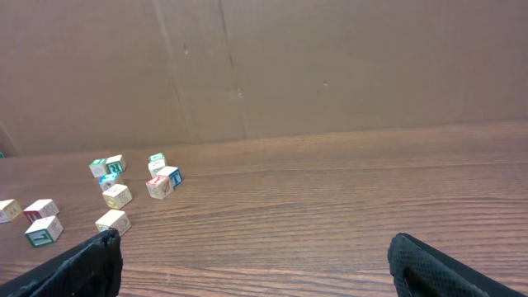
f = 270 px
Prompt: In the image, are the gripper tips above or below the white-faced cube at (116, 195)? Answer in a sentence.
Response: The gripper tips appear below the white-faced cube at (116, 195) in the image.

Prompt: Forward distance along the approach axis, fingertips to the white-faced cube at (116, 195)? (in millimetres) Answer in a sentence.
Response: Depth-wise, along the approach, the white-faced cube at (116, 195) lies in front of the fingers by 306 mm.

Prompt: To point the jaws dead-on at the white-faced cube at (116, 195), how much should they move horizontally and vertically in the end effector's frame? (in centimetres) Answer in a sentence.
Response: To center the white-faced cube at (116, 195) on the tool axis, the gripper moves 24.9 cm left and 19.1 cm down.

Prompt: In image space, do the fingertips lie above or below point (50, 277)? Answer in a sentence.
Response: In the shot, the fingertips are above point (50, 277).

